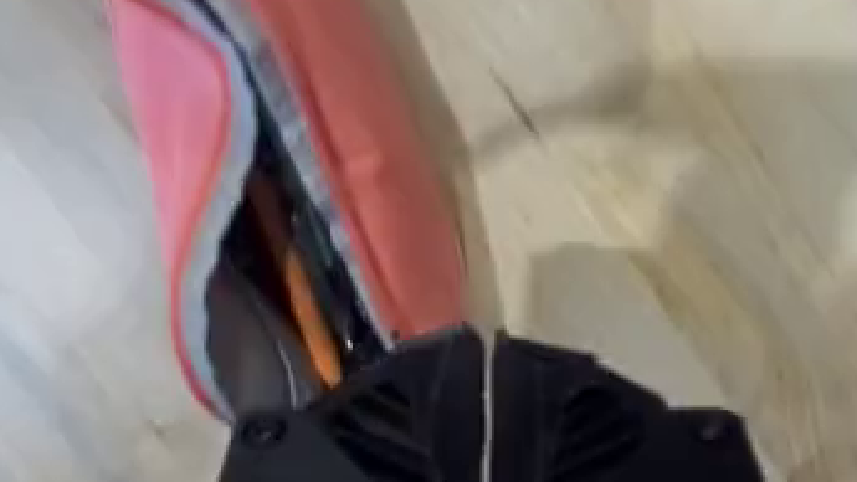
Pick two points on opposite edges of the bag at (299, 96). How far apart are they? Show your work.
Real size: about 8.5 cm
Edges: (140, 143), (393, 69)
Apparent size = sqrt((393 - 140)^2 + (143 - 69)^2) = 264 px
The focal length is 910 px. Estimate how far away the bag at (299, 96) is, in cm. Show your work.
Distance = focal length * real size / apparent size = 910 * 8.5 / 264 = 29.3 cm
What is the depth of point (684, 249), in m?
0.348
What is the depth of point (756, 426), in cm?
35.9
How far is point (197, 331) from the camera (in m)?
0.291
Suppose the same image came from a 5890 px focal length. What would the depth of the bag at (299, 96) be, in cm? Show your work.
Distance = focal length * real size / apparent size = 5890 * 8.5 / 264 = 189.6 cm
